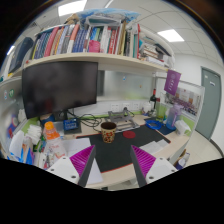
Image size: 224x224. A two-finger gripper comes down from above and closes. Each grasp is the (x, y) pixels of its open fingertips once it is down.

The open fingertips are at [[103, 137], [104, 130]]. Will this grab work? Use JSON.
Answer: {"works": true}

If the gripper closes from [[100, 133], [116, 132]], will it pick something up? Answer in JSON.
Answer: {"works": true}

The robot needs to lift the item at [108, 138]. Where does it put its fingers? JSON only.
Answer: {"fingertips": [[100, 132], [116, 134]]}

